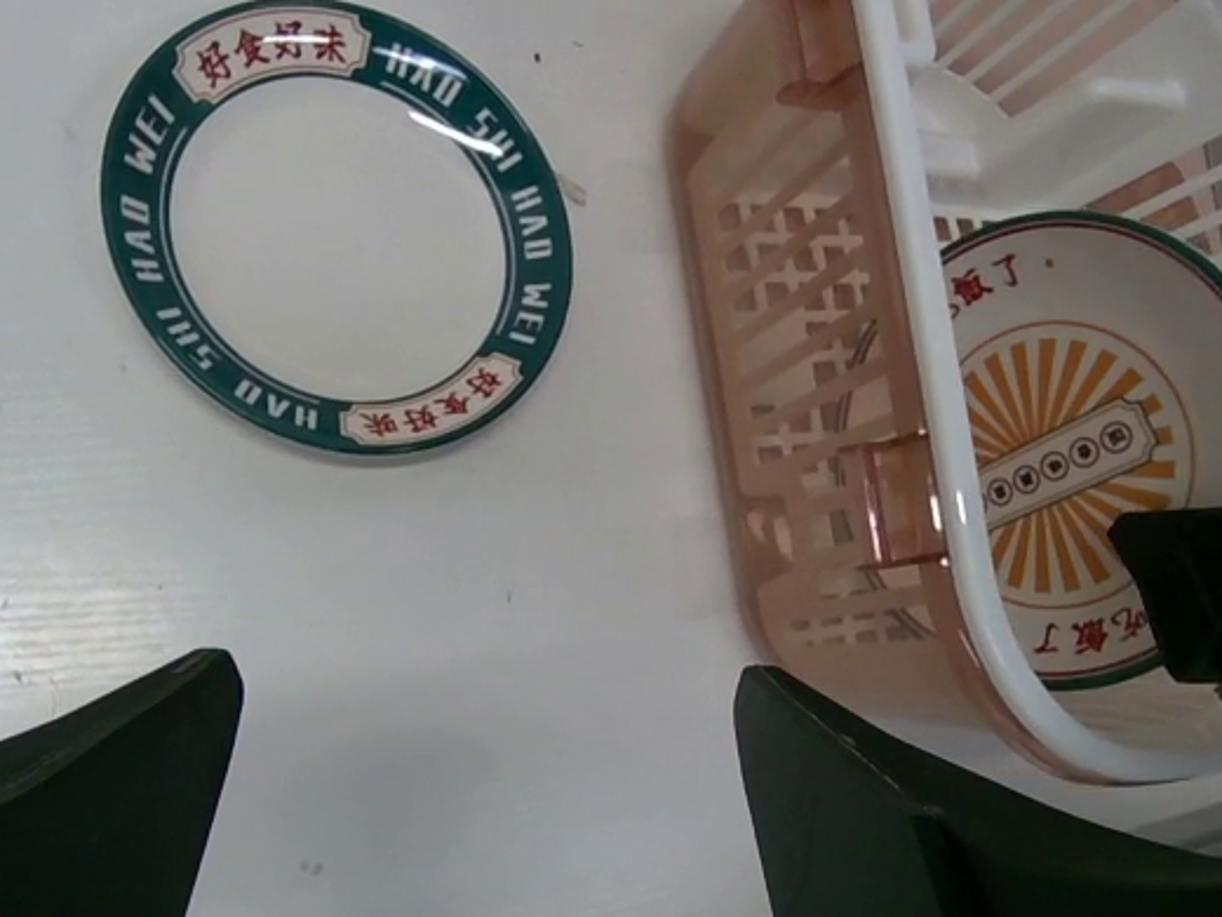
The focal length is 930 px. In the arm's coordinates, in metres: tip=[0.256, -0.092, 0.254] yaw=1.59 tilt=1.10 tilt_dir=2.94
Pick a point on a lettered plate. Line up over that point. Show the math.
Lettered plate: pixel (351, 224)
Where the gripper would land: (261, 708)
Offset right in the picture ≈ 0.025 m
Offset up in the picture ≈ 0.211 m
Picture right, in the arm's axes = (cos(yaw), sin(yaw)) = (cos(1.59), sin(1.59)) = (-0.019, 1.000)
Picture up, in the arm's axes = (-sin(yaw), cos(yaw)) = (-1.000, -0.019)
Move = offset right × picture right + offset up × picture up = 0.025 × (-0.019, 1.000) + 0.211 × (-1.000, -0.019) = (-0.211, 0.021) m
Target = tip + move = (0.256, -0.092) + (-0.211, 0.021) = (0.045, -0.071) m
Distance to move = √((-0.211)² + 0.021²) = 0.212 m
Lined up before moving (within 0.02 m)? 0.212 ≥ 0.02, so no
